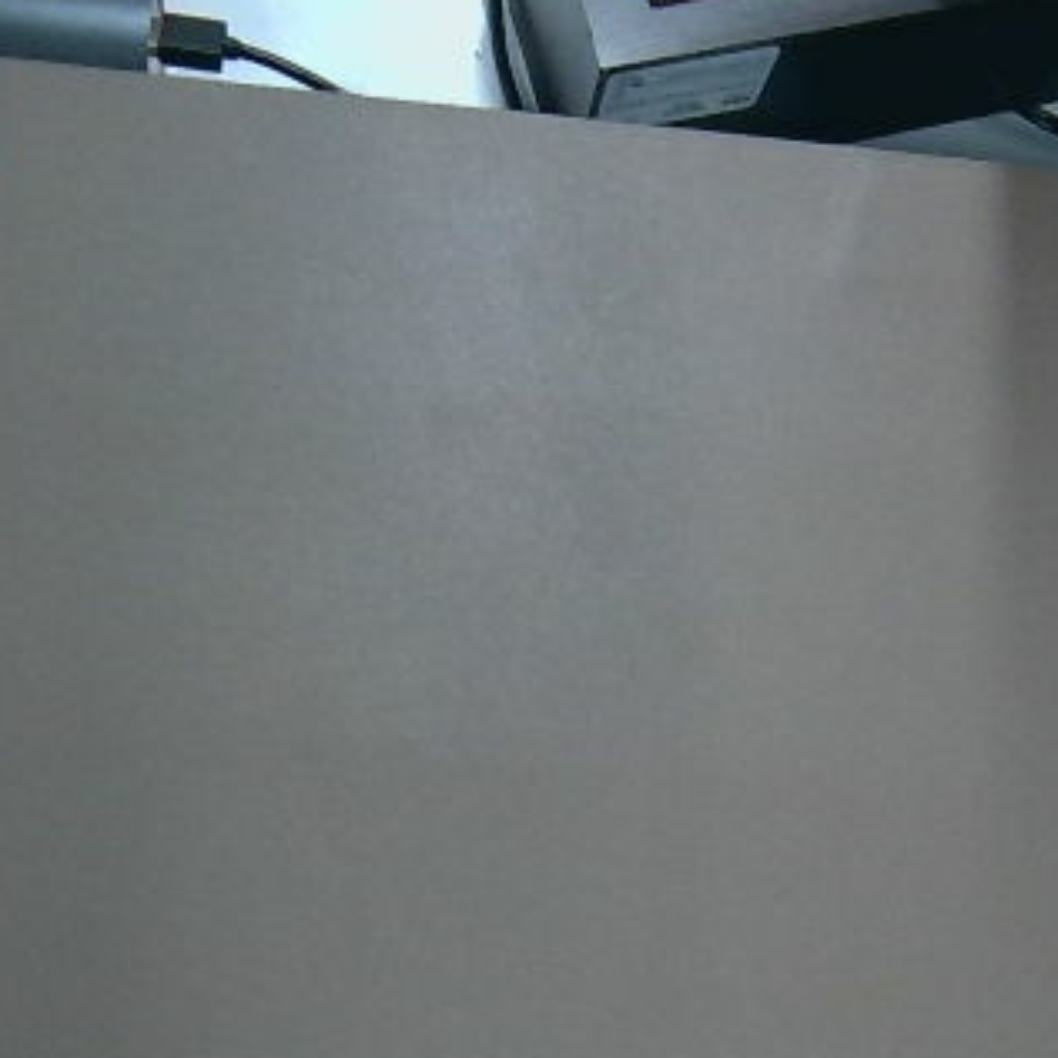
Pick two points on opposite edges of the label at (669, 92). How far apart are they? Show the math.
Physical size ≈ 5.2 cm
Edge pixels: (595, 105), (767, 76)
Size in the image = √((767 − 595)² + (105 − 76)²) = 174 px
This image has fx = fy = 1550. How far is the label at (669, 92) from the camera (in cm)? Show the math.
Depth = focal length × physical size / size in the image = 1550 × 5.2 / 174 = 46.3 cm
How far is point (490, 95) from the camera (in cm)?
49.7
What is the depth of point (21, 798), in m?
0.329
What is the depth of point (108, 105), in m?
0.355
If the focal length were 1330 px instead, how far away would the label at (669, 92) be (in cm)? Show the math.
Depth = focal length × physical size / size in the image = 1330 × 5.2 / 174 = 39.7 cm
